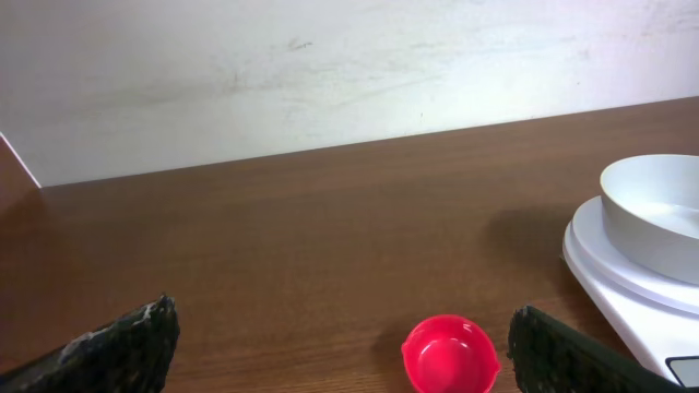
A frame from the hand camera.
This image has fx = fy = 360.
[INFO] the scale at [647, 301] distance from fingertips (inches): 10
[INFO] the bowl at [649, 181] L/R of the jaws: right
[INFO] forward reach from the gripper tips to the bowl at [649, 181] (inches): 8
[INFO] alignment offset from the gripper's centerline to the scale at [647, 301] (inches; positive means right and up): 8, -4
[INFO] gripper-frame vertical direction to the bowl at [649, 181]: down
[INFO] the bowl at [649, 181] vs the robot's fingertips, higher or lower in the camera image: higher
